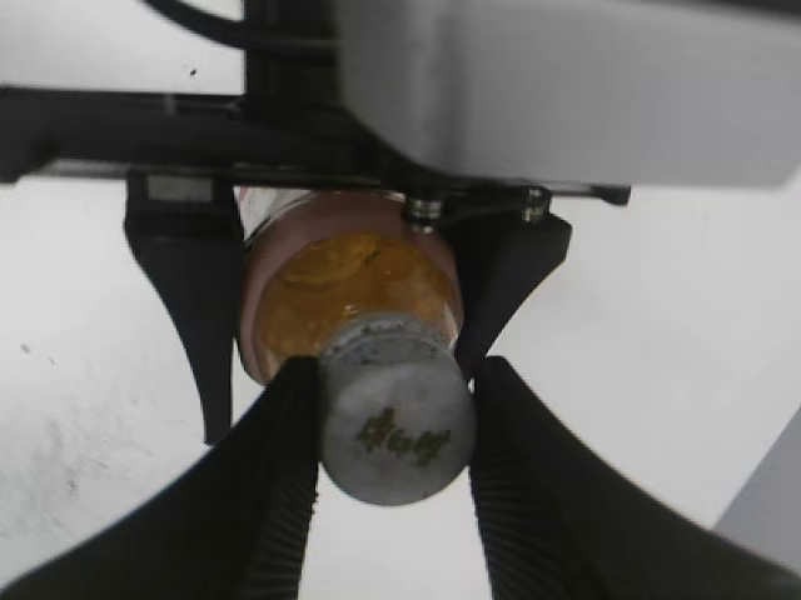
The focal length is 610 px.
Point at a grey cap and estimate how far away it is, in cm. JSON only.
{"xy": [398, 411], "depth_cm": 9.7}
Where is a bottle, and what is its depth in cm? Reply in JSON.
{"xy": [352, 290], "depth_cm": 12.9}
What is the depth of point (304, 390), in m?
0.10
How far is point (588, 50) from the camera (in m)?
0.06
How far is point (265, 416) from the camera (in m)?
0.09
